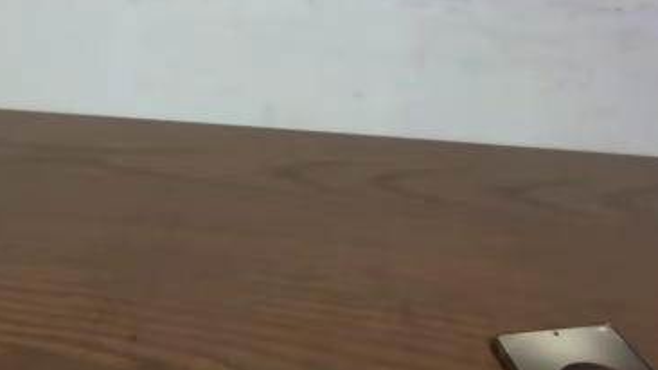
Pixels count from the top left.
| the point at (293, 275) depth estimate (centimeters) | 40.3 |
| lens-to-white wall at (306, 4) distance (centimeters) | 57.0 |
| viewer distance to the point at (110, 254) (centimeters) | 40.2 |
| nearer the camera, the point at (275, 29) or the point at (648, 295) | point at (648, 295) |
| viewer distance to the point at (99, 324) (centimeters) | 33.8 |
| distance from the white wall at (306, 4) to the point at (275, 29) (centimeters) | 3.8 |
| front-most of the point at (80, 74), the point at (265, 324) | point at (265, 324) |
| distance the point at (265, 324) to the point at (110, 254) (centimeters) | 13.2 |
